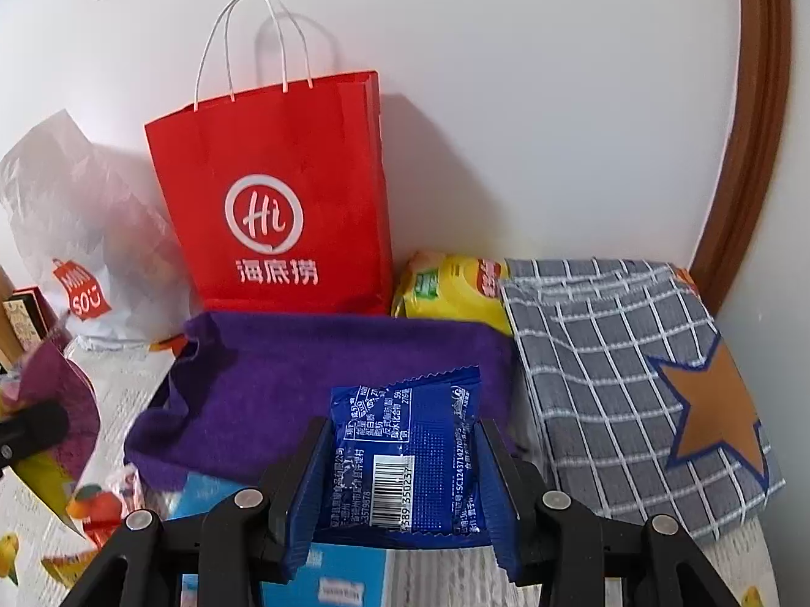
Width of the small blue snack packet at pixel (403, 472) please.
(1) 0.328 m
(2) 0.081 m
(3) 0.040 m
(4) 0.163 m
(3)
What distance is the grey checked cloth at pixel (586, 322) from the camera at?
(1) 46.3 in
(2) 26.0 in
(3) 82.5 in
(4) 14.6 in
(4)
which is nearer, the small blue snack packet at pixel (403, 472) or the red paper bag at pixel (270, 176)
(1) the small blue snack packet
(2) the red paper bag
(1)
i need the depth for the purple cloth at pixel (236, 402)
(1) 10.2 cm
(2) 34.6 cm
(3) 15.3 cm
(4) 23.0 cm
(2)
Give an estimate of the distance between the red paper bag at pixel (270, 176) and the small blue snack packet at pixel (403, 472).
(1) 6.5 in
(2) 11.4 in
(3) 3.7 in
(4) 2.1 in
(2)
